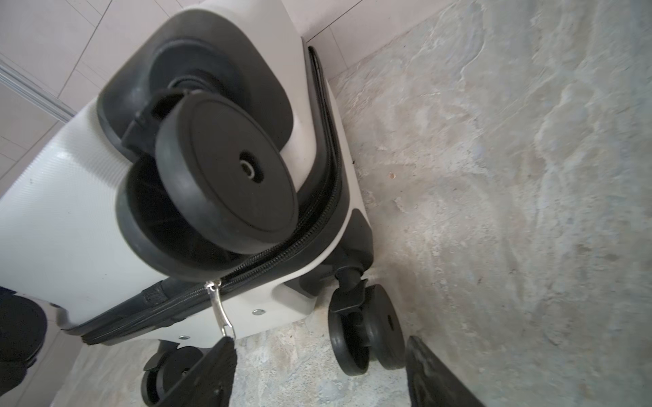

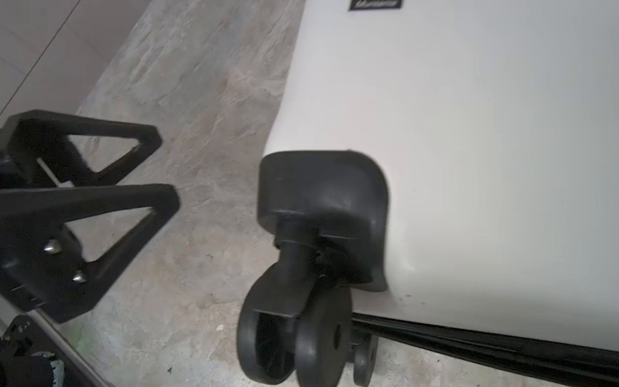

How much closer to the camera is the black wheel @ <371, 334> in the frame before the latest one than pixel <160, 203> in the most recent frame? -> 55 mm
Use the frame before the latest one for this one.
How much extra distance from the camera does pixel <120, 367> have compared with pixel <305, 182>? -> 279 mm
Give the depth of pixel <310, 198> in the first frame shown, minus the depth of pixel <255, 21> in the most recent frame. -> -404 mm
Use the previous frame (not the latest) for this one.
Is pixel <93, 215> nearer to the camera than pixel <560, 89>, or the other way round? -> Pixel <93, 215>
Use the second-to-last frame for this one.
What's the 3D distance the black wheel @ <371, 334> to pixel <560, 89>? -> 281 mm
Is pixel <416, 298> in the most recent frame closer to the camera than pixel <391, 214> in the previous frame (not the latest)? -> Yes
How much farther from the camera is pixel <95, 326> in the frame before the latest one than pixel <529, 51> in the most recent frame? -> 48 mm
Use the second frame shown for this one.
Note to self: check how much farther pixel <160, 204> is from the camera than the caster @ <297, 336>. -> 69 mm
